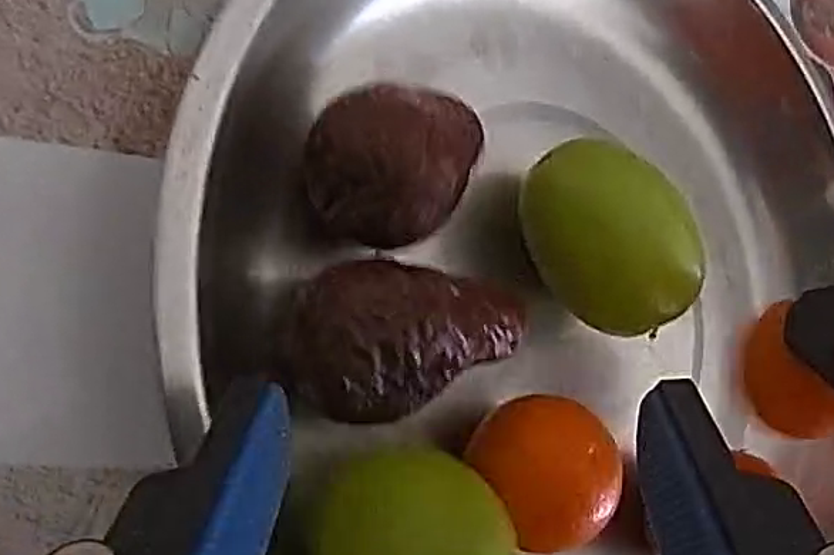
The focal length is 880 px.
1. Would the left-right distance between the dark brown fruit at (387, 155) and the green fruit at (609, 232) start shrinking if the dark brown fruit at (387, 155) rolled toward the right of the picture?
yes
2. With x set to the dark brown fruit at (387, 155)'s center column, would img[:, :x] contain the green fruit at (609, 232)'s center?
no
